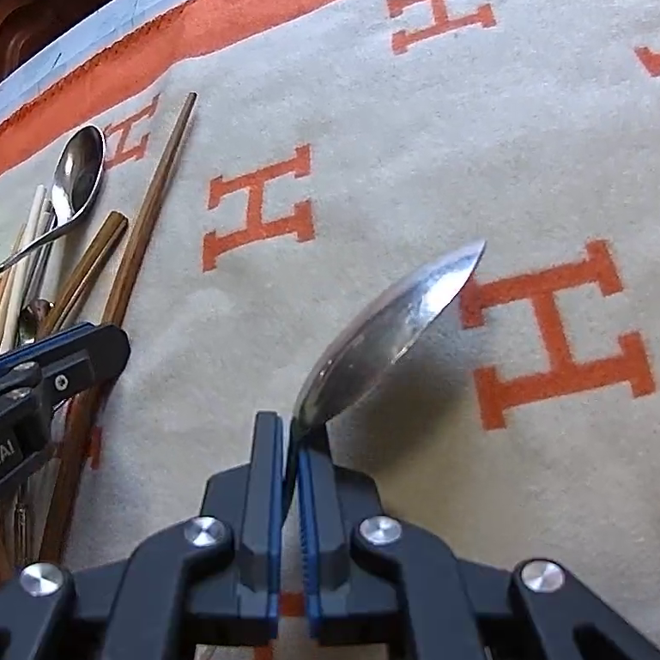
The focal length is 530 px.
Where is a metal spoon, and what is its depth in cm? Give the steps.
Position in the image: (354, 363)
Edge pixels: (336, 338), (383, 375)
Apparent span = √((383 − 336)² + (375 − 338)²) = 60 px
Physical span ≈ 1.4 cm
Depth = focal length × physical span / apparent span = 530 × 1.4 / 60 = 12.4 cm
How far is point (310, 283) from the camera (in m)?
0.166
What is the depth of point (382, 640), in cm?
6.8
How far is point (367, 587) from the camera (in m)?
0.072
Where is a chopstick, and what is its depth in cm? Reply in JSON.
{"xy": [72, 451], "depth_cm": 17.8}
